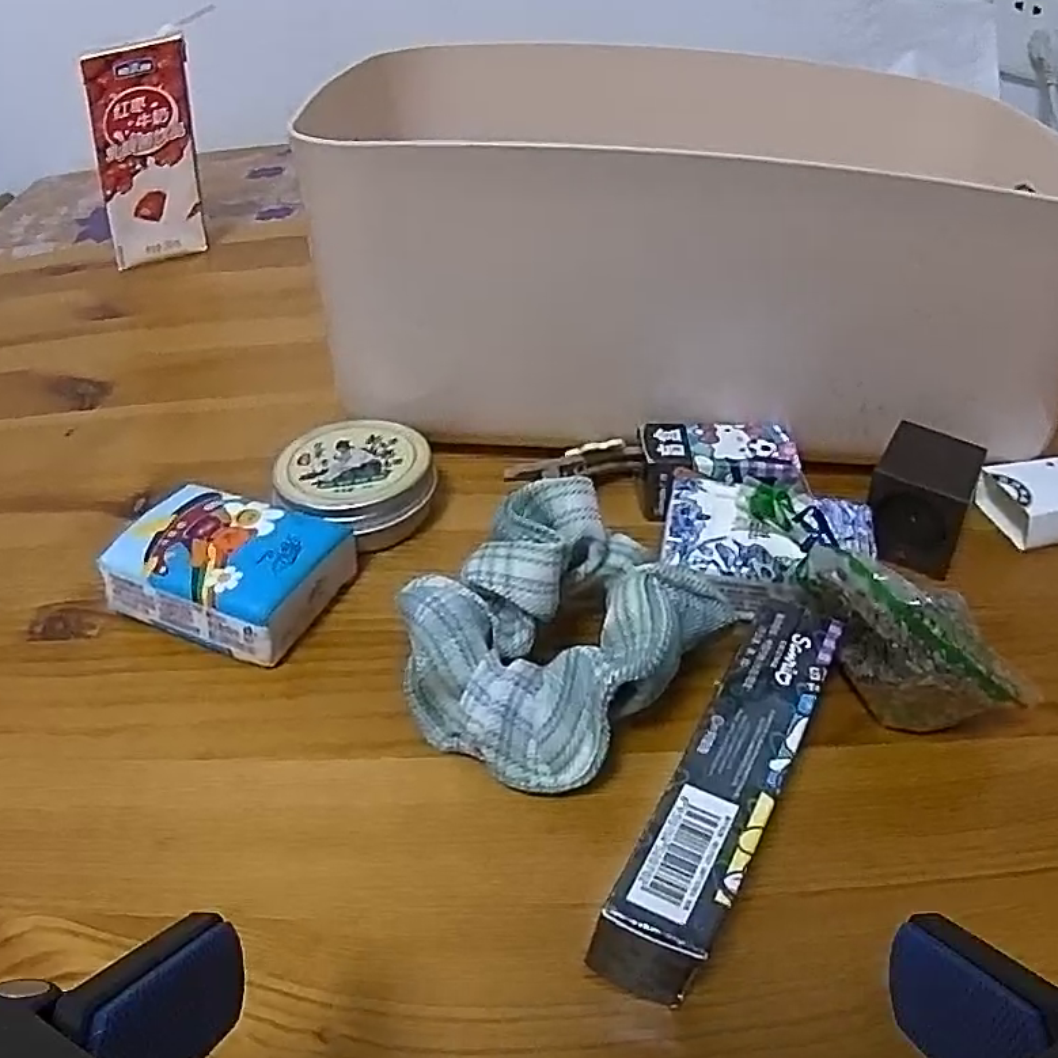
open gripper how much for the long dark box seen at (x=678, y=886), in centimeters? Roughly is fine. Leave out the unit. 2
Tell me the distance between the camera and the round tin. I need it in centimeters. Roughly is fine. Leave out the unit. 31
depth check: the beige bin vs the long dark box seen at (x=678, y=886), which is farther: beige bin
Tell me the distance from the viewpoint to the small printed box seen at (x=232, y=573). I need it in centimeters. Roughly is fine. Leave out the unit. 28
